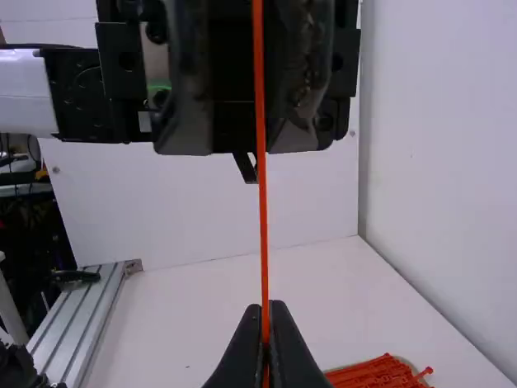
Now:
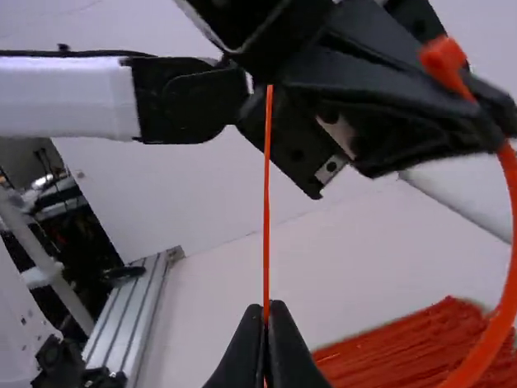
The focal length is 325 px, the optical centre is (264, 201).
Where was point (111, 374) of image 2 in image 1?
[52, 384]
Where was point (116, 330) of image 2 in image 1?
[61, 338]
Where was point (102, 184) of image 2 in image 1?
[76, 184]
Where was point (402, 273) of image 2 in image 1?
[349, 325]
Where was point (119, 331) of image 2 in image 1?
[64, 339]
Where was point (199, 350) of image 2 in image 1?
[146, 370]
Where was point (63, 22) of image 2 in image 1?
[79, 24]
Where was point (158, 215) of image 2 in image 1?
[126, 225]
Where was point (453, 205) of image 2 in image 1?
[399, 269]
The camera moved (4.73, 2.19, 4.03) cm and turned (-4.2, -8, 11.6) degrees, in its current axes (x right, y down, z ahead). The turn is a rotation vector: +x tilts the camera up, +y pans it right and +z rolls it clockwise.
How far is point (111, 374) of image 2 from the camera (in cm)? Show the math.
In image 1: (52, 384)
Lens distortion: small
Corrected for the turn = (52, 384) rotated by (4.2, 8, -11.6) degrees = (151, 373)
Shift in x = 151 - 111 = 40 px
Pixels from centre = 151 - 264 = -113 px
Depth = (focal length · move right - pixels from centre · move ahead) / shift = (325 · 4.73 - (-113) · 4.03) / 40 = (1537.25 - (-455.39)) / 40 = 1992.64 / 40 = 49.8 cm
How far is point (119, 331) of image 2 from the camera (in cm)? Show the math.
In image 1: (64, 339)
Lens distortion: small
Corrected for the turn = (64, 339) rotated by (4.2, 8, -11.6) degrees = (152, 333)
Shift in x = 152 - 119 = 33 px
Pixels from centre = 152 - 264 = -112 px
Depth = (focal length · move right - pixels from centre · move ahead) / shift = (325 · 4.73 - (-112) · 4.03) / 33 = (1537.25 - (-451.36)) / 33 = 1988.61 / 33 = 60.3 cm
